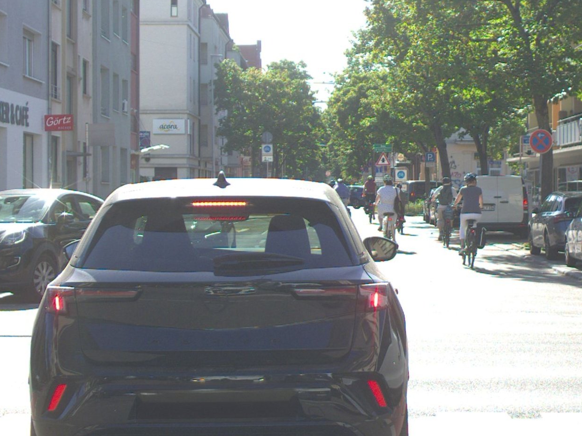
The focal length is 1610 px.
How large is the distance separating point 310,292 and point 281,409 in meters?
0.55

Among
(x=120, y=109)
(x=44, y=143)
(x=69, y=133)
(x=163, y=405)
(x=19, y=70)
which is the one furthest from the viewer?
(x=120, y=109)

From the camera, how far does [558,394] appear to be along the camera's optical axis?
11410mm

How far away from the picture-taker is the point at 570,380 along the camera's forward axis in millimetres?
12197

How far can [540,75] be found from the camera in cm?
3916

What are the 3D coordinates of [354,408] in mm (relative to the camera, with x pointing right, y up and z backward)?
(282, -841, -7152)

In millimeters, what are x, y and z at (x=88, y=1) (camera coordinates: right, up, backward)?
(-6639, 7085, -52959)

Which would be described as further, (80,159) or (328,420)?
(80,159)

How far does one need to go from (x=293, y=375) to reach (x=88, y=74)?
1825 inches

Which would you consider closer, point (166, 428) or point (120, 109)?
point (166, 428)

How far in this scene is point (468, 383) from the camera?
12.0 m

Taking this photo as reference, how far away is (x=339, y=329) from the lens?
279 inches

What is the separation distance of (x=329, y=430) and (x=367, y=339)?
0.45 meters

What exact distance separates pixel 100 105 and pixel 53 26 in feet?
33.0

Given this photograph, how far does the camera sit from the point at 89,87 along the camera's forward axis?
5300 cm

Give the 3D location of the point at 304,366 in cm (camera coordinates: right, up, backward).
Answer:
(6, -64, -701)

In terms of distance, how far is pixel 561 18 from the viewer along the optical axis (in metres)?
39.0

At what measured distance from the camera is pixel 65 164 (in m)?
47.0

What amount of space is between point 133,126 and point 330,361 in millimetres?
57355

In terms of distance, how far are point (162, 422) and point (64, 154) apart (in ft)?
134

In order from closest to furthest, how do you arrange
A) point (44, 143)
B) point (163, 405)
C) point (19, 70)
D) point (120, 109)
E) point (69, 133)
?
point (163, 405) < point (19, 70) < point (44, 143) < point (69, 133) < point (120, 109)

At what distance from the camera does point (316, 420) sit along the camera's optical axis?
7.07 metres

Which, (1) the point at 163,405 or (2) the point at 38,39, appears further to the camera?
(2) the point at 38,39
